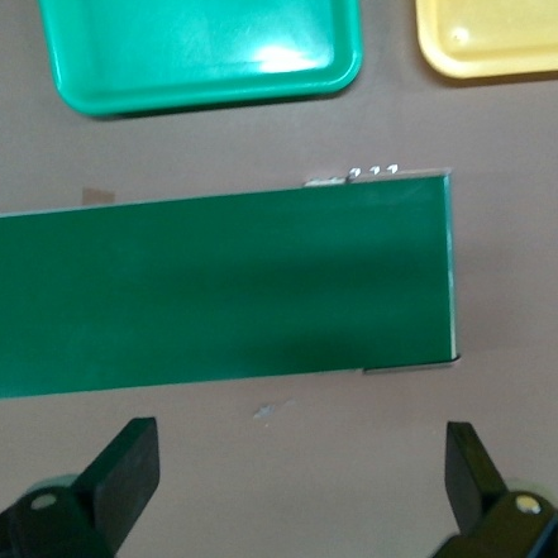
**Question:** What depth does the camera see the green tray at (162, 29) at, in inches?
**Answer:** 16 inches

**Question:** What left/right and up/down correction puts the green tray at (162, 29) dead ahead of the jaws, in inches?
**Answer:** 5 inches left; 9 inches up

**Question:** Vertical offset of the yellow tray at (500, 13) w.r.t. gripper axis, tool frame. Measure in inches.
**Answer:** 9 inches up

